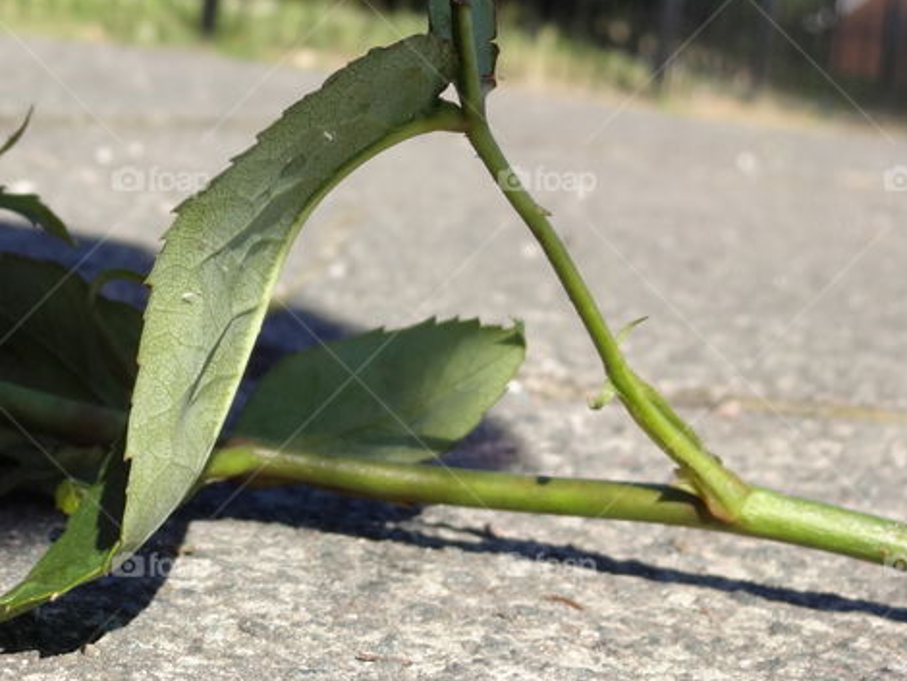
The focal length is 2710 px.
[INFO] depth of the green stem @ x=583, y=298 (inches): 10
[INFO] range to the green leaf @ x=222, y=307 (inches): 10
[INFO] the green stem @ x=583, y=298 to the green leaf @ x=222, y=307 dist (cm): 4
